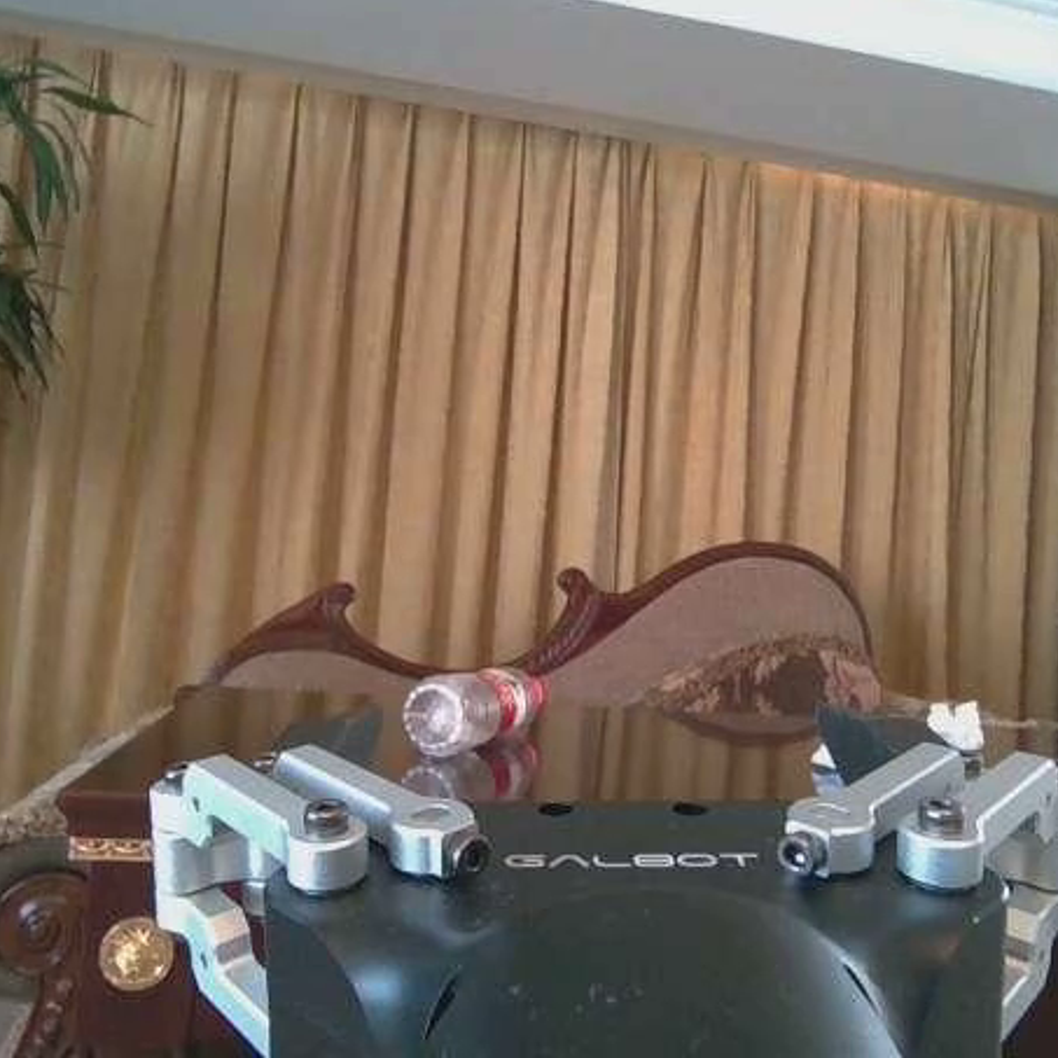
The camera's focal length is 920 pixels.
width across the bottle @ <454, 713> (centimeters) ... 5.7
